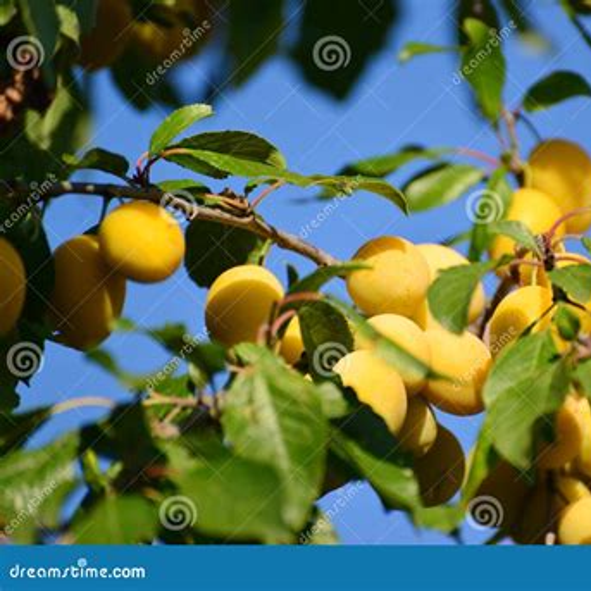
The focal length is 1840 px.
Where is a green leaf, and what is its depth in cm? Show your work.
Location: (279, 428)
Endpoints: (247, 345), (307, 519)
Size in pixels = √((307 − 247)² + (519 − 345)²) = 184 px
Physical size ≈ 5.0 cm
Distance from the camera = focal length × physical size ÷ size in pixels = 1840 × 5.0 ÷ 184 = 50.0 cm
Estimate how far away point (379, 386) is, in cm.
57.1
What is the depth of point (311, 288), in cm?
54.2
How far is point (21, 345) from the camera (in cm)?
60.0
